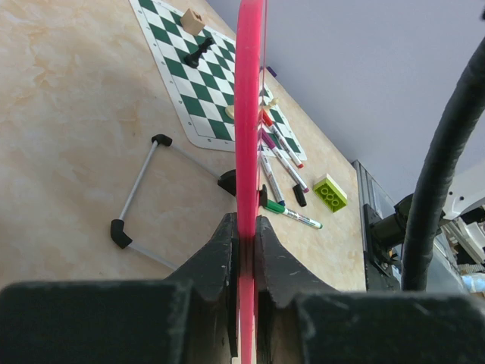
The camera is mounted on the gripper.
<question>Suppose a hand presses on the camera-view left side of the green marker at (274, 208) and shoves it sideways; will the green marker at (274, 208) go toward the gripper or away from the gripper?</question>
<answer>away from the gripper</answer>
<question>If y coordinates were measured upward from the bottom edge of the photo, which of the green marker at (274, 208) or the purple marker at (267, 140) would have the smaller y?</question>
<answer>the green marker</answer>
